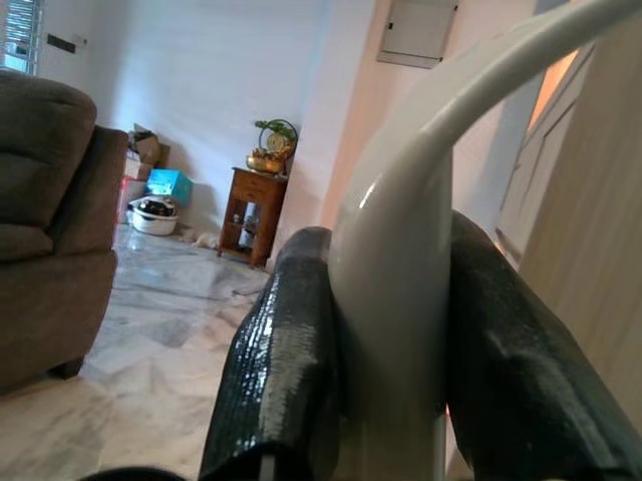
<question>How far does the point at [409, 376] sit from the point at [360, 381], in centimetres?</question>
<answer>0.8</answer>
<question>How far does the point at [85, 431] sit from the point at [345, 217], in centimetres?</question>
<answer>138.2</answer>
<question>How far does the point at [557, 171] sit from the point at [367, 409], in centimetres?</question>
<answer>90.6</answer>
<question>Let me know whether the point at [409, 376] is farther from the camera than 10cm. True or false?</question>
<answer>False.</answer>
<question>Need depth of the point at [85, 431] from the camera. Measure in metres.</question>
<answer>1.139</answer>
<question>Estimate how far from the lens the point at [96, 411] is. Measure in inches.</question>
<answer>48.3</answer>
